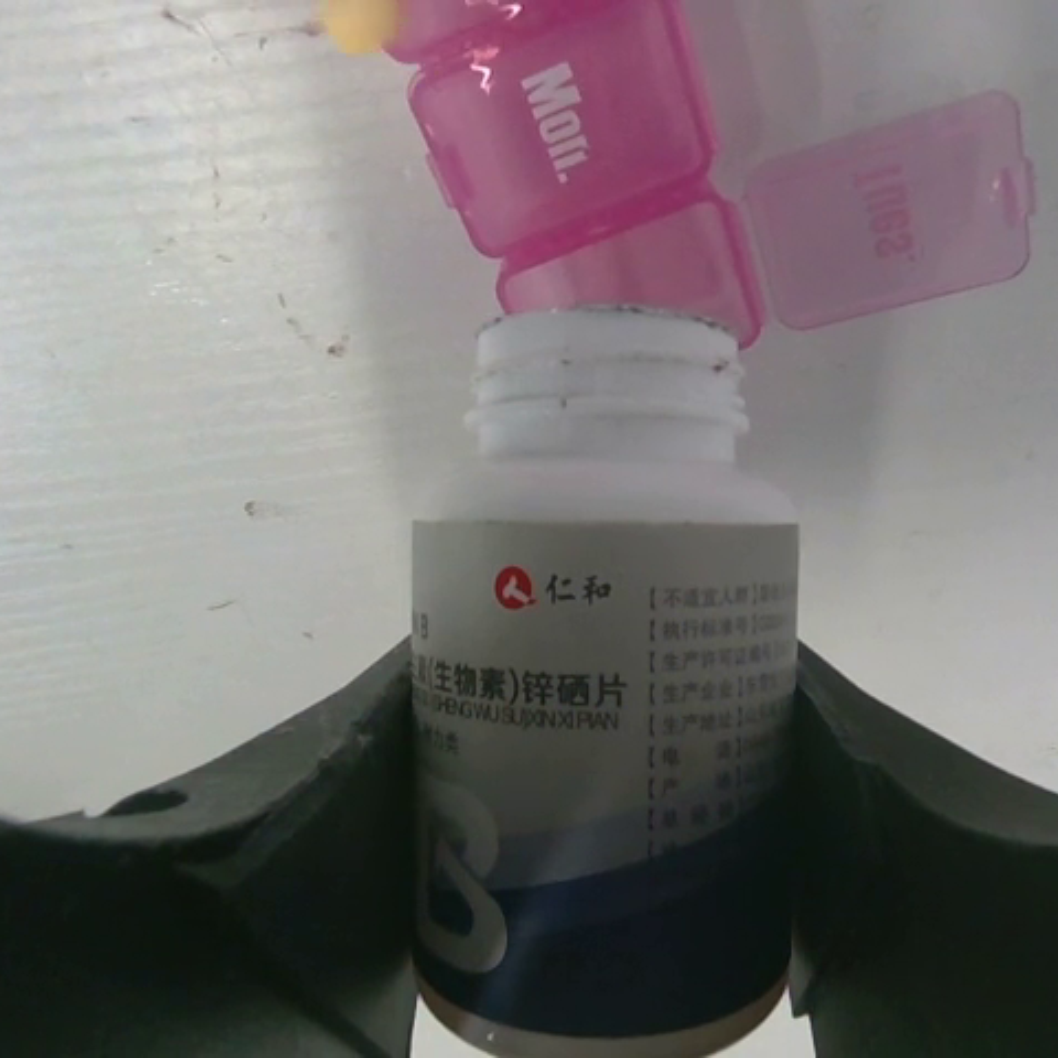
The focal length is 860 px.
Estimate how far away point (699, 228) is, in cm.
13.0
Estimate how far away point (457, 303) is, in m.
0.158
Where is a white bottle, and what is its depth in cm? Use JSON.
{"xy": [607, 571], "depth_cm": 9.1}
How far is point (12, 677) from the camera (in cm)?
20.8
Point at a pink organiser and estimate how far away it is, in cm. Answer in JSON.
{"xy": [574, 159], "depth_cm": 12.3}
